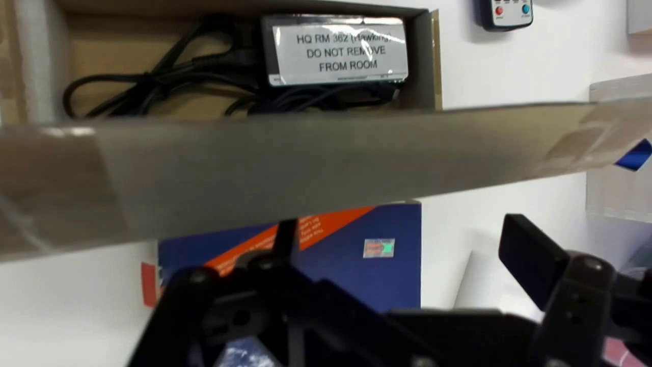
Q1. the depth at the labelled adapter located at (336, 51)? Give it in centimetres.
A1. The camera is 24.9 centimetres from the labelled adapter located at (336, 51).

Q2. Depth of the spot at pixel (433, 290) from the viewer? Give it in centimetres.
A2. It's roughly 33.3 centimetres from the lens.

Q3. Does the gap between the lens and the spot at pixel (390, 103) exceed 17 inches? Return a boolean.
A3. false

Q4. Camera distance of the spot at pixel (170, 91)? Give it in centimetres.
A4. 23.1 centimetres, roughly.

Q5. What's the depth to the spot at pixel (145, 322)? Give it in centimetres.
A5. Its depth is about 24.8 centimetres.

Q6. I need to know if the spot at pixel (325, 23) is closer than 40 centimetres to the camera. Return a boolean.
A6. true

